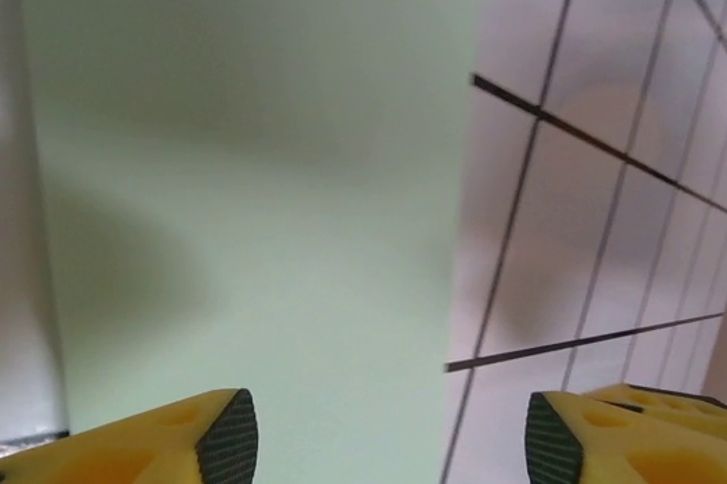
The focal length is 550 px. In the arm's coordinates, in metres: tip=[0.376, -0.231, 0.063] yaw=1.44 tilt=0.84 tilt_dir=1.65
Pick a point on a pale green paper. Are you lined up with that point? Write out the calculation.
Pale green paper: at (251, 86)
Going straight down, the gripper lands at: (231, 321)
Error right in the image ≈ 0.008 m
Error up in the image ≈ 0.052 m
Image right, in the arm's axes = (cos(yaw), sin(yaw)) = (cos(1.44), sin(1.44)) = (0.130, 0.991)
Image up, in the arm's axes = (-sin(yaw), cos(yaw)) = (-0.991, 0.130)
Move = error right · image right + error up · image up = 0.008 · (0.130, 0.991) + 0.052 · (-0.991, 0.130) = (-0.050, 0.015) m
Target = tip + move = (0.376, -0.231) + (-0.050, 0.015) = (0.326, -0.216) m
Distance to move = √((-0.050)² + 0.015²) = 0.052 m
Lined up (within 0.02 m)? 0.052 ≥ 0.02, so no
